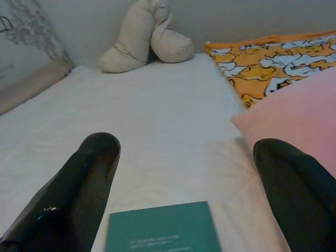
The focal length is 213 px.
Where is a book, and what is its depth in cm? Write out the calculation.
Location: (163, 229)
Endpoints: (108, 226), (214, 226)
Apparent size = 214 - 108 = 106 px
Physical size ≈ 15.1 cm
Distance from the camera = focal length · physical size / apparent size = 213 · 15.1 / 106 = 30.3 cm
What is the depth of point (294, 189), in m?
0.073
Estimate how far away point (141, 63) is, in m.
1.054
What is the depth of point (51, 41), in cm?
112.9
